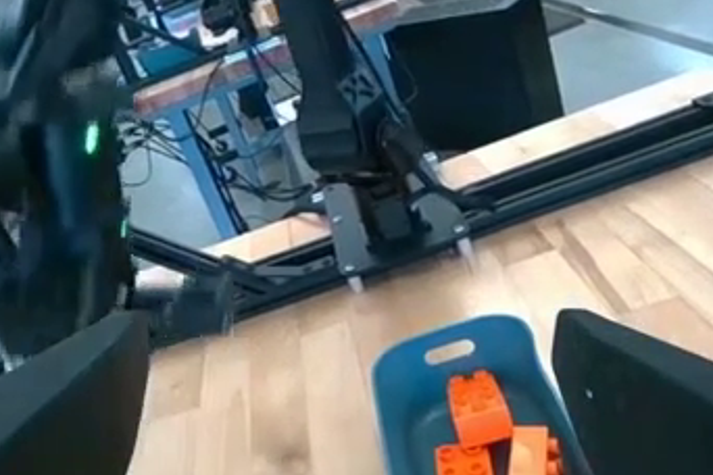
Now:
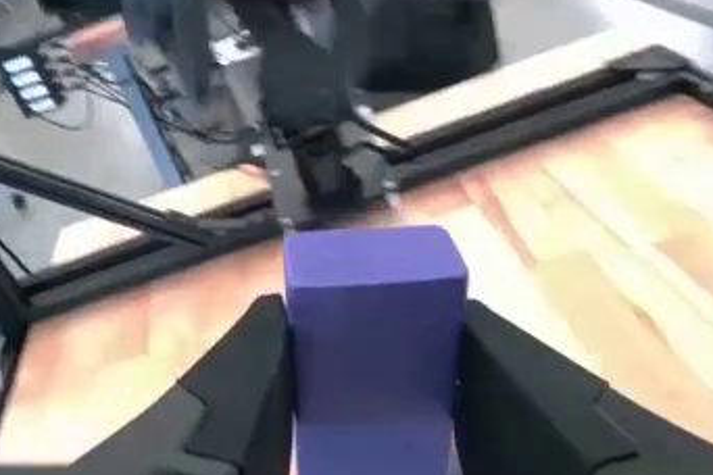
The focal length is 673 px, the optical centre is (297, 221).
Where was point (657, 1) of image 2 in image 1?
out of view
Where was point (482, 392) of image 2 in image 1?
on the gripper
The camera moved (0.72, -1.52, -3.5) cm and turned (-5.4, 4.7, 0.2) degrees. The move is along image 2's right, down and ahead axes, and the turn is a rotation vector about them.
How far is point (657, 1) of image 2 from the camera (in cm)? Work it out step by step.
In image 1: out of view, so can't triangulate
Estimated depth: about 280.0 cm
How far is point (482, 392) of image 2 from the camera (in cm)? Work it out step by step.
In image 1: it moves with the camera, so can't triangulate
Estimated depth: about 8.4 cm
